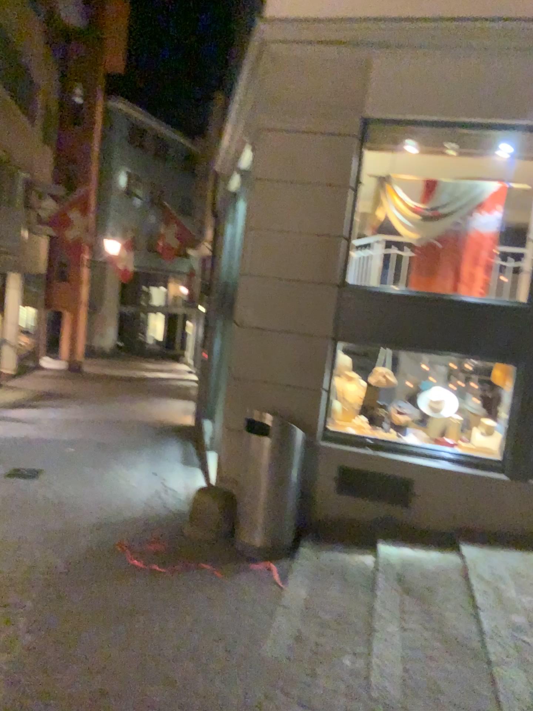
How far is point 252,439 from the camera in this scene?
192 inches

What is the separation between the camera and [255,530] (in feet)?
15.5

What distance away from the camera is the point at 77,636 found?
3.35m

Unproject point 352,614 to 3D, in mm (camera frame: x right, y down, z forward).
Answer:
(549, 1676, 3711)

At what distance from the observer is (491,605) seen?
12.4 feet

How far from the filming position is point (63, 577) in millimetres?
4117

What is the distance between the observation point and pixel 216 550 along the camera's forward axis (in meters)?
4.72

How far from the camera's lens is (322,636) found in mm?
3414

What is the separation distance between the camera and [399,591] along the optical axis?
4.03 meters

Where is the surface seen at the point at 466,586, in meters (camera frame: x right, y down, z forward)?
(1.40, 1.66, 4.11)

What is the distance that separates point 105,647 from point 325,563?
189cm

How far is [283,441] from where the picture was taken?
187 inches

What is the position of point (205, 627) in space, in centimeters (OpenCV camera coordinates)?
(-36, 166, 350)

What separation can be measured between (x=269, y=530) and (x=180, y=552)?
0.72 metres
